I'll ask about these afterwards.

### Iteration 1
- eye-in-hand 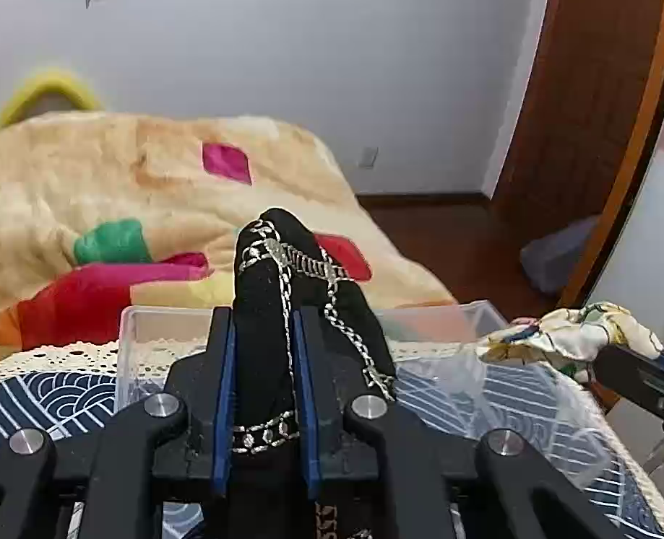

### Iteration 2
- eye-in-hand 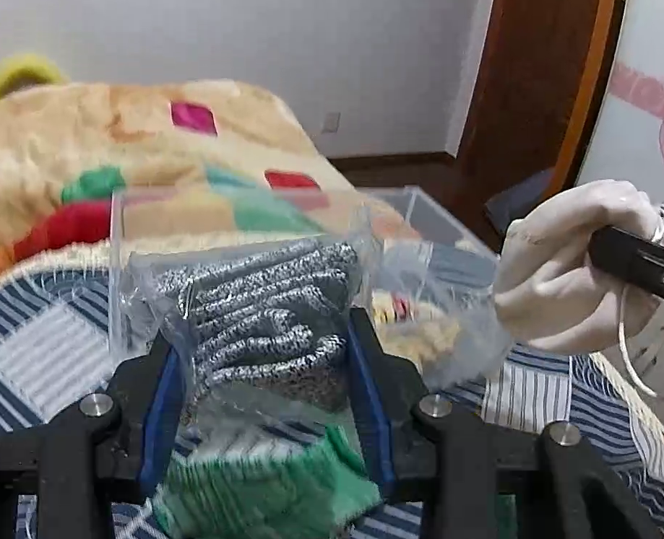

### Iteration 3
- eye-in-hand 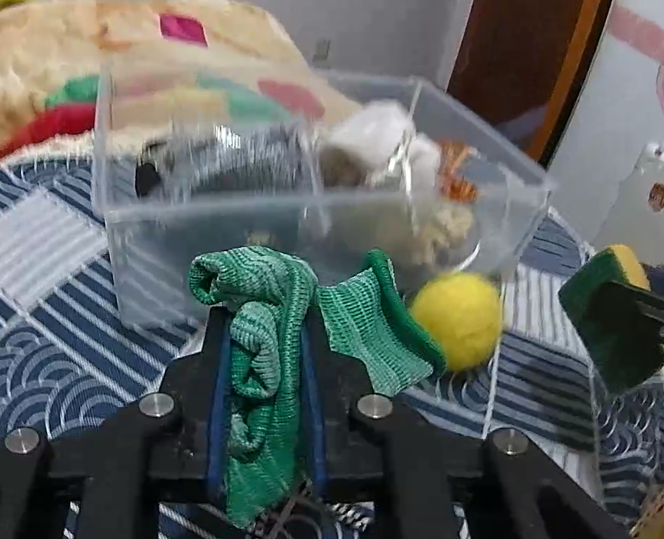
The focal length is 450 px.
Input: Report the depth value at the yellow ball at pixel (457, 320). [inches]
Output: 7.8 in
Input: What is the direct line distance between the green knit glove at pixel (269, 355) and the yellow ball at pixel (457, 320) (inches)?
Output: 4.6 in
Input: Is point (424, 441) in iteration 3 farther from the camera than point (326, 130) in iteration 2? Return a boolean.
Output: false
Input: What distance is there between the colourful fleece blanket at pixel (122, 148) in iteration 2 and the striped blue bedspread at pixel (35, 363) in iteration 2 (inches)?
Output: 18.8 in
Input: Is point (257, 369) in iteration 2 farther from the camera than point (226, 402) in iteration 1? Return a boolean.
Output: true
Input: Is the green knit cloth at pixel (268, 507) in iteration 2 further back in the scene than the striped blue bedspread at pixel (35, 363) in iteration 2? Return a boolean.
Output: false
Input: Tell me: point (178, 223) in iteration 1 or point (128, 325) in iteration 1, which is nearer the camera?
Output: point (128, 325) in iteration 1
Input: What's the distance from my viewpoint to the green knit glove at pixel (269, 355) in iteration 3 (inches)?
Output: 4.3 in
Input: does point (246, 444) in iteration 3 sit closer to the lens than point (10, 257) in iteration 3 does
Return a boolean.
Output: true
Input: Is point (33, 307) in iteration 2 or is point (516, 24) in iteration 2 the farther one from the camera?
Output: point (516, 24) in iteration 2
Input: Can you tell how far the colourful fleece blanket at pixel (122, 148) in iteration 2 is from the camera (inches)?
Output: 24.0 in
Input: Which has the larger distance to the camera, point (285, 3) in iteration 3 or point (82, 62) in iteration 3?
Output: point (285, 3) in iteration 3
